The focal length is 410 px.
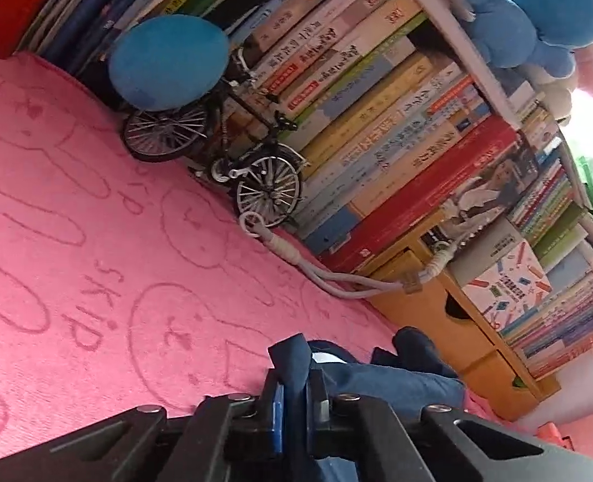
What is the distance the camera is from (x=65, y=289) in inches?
6.07

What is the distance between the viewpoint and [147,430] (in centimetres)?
7.6

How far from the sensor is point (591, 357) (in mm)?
586

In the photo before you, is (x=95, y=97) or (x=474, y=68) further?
(x=474, y=68)

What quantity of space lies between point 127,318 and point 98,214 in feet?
0.20

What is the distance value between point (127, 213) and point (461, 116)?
0.973 feet

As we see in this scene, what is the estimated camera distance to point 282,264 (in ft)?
1.11

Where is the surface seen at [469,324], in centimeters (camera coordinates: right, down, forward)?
(20.8, 9.7, 46.1)

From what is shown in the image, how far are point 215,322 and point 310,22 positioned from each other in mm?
227

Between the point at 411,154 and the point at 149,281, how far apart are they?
0.881 feet

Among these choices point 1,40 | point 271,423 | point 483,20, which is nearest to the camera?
point 271,423

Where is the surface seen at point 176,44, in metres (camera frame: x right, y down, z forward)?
(-0.074, -0.123, 0.230)

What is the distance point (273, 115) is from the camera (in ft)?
1.07

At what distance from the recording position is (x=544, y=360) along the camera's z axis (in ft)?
1.97

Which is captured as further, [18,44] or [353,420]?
[18,44]

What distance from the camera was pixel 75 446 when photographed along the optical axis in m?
0.07

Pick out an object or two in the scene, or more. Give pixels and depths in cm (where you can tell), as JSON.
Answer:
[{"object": "stacked books", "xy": [383, 103], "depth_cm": 35.1}, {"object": "toy bicycle", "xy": [216, 164], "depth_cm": 31.0}, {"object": "navy garment", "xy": [388, 383]}]

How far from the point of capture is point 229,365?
206 mm
